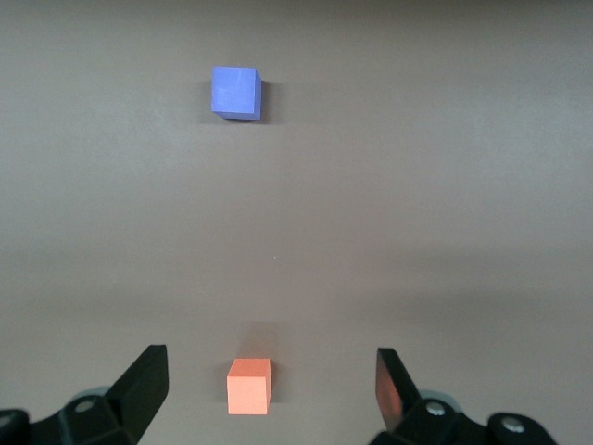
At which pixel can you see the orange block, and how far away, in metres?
(249,385), 0.545 metres

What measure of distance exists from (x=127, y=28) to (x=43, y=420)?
585 mm

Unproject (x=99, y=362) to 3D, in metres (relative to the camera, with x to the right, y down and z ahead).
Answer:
(-0.342, 0.239, 0.610)

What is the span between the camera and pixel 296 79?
0.538m

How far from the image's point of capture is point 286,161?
1.820 ft

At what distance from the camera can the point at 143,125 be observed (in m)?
0.554

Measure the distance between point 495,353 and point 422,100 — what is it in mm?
426

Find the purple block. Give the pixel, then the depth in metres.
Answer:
(235, 93), 0.487 metres

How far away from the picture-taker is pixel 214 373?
607mm

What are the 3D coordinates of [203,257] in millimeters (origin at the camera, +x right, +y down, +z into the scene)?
(-154, 54, 579)

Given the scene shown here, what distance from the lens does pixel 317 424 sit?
614 mm

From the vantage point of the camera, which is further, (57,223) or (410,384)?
(57,223)

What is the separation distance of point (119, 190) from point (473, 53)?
0.581 metres

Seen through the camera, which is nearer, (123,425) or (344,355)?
(123,425)

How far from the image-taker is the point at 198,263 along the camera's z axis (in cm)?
58.1

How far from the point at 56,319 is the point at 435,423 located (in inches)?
26.86

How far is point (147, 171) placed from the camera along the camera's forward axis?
563 millimetres

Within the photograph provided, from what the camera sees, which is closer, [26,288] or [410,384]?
[410,384]

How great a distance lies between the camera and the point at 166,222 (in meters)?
0.573
